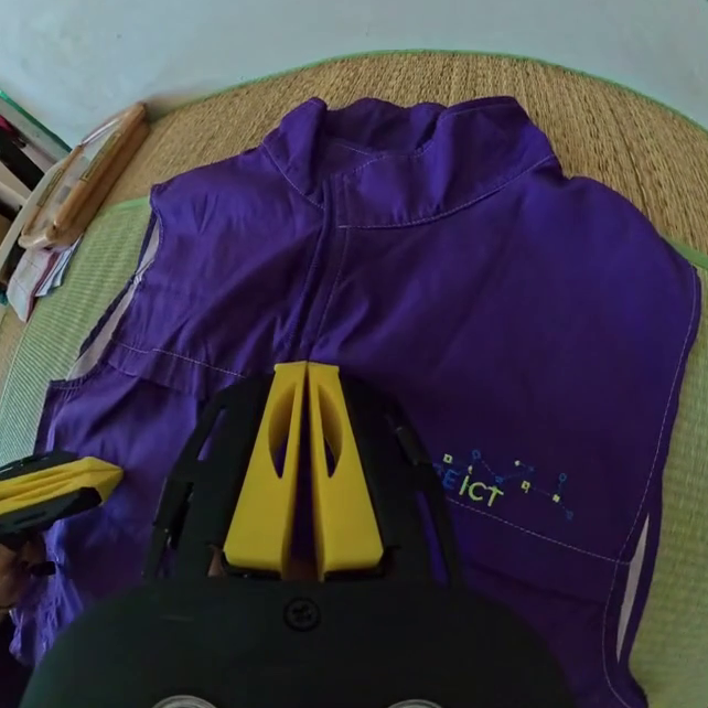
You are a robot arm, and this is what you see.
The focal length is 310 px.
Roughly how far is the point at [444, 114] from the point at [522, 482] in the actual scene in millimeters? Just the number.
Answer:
270
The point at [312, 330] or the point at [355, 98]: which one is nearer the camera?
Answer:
point at [312, 330]
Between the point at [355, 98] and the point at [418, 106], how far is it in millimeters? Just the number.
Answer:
84
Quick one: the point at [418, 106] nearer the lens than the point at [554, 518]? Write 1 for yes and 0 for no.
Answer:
0
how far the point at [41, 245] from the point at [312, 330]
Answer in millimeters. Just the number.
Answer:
640
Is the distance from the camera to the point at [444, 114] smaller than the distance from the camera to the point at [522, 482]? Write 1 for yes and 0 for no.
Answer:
0
